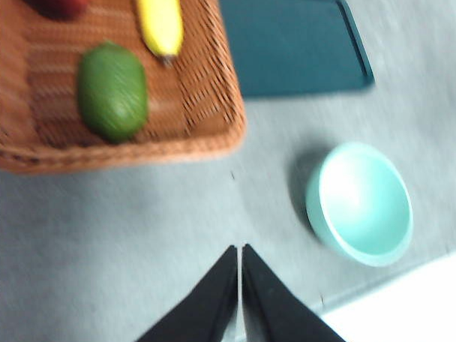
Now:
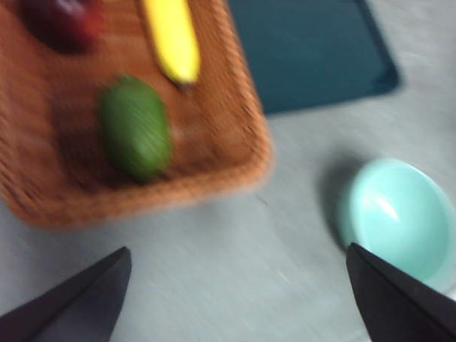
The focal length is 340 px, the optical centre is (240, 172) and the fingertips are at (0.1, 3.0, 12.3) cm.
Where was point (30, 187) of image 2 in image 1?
[0, 131]
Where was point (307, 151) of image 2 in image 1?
[280, 136]
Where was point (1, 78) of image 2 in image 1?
out of view
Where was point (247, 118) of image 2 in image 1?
[223, 91]
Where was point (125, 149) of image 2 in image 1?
[102, 109]
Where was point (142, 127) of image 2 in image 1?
[122, 89]
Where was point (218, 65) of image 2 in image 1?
[200, 41]
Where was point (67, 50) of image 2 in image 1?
[53, 16]
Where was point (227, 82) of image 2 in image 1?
[207, 58]
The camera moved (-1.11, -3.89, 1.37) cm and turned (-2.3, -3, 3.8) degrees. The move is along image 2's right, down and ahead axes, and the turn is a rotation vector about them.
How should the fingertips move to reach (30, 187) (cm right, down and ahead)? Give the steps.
Same point in image 1: (0, 131)
Lens distortion: small
With the camera's turn undone = (0, 131) rotated by (2.3, 3, -3.8) degrees = (22, 134)
Parallax in y = 134 − 187 = -53 px
Pixels from centre = 134 − 172 = -38 px
Depth = (focal length × move down − pixels from centre × move ahead) ÷ parallax = (340 × (-3.89) − (-38) × 1.37) ÷ (-53) = (-1322.6 − (-52.06)) ÷ (-53) = -1270.54 ÷ (-53) = 24.0 cm
Right of the camera = (x − centre x) × depth ÷ focal length = (30 − 240) × 24.0 ÷ 340 = -14.8 cm
Down from the camera = (y − centre y) × depth ÷ focal length = (187 − 172) × 24.0 ÷ 340 = 1.1 cm
From the fingertips = (right, down, depth) − fingertips = (-14.8, 1.1, 24.0) − (0.1, 3.0, 12.3) = (-14.9, -1.9, 11.7) cm
Between the fingers? no
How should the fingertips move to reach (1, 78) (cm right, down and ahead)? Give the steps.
Same point in image 1: out of view, so can't triangulate
Estimated depth ≈ 23.1 cm
Right of the camera = (x − centre x) × depth ÷ focal length = (1 − 240) × 23.1 ÷ 340 = -16.2 cm
Down from the camera = (y − centre y) × depth ÷ focal length = (78 − 172) × 23.1 ÷ 340 = -6.4 cm
From the fingertips = (right, down, depth) − fingertips = (-16.2, -6.4, 23.1) − (0.1, 3.0, 12.3) = (-16.3, -9.4, 10.8) cm
Between the fingers? no
